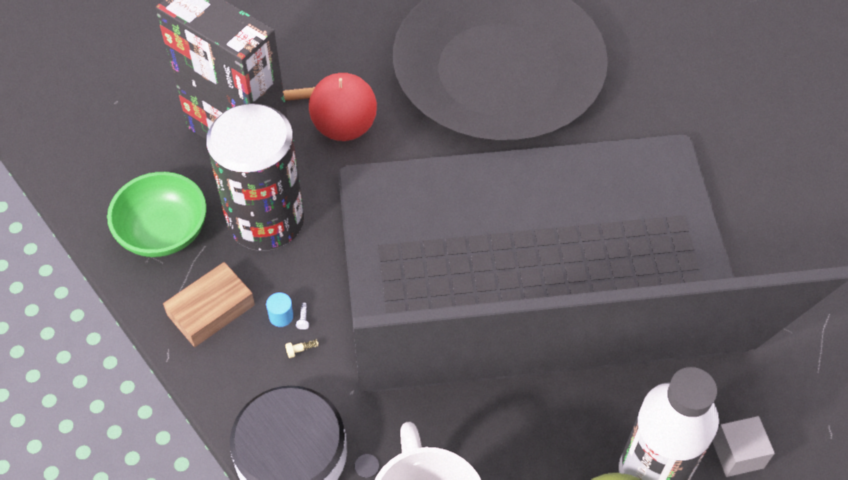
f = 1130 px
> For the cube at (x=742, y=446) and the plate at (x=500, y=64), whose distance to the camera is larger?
The plate
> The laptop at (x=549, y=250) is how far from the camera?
Approximately 95.0cm
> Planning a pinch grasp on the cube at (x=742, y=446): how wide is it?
Approximately 3.9cm
